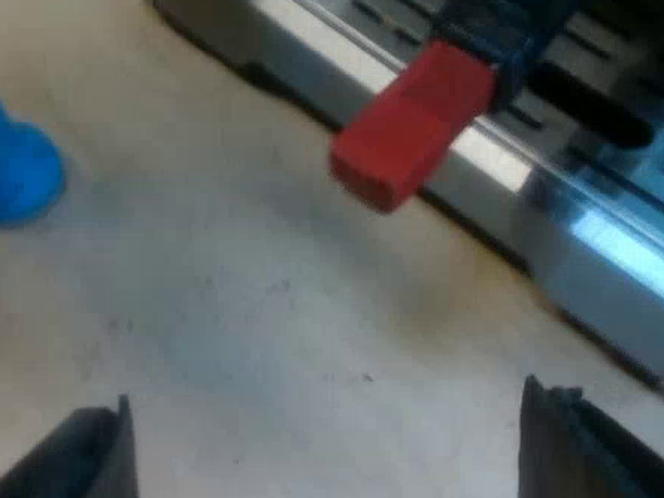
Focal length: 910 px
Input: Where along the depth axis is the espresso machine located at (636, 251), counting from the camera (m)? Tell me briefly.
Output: 0.327m from the camera.
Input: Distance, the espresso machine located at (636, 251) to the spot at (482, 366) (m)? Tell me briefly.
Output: 0.075m
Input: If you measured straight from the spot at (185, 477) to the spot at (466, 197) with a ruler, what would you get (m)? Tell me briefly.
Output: 0.153m or so.
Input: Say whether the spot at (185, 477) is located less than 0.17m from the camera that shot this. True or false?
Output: False.
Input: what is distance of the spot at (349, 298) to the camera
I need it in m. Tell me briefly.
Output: Approximately 0.377m.
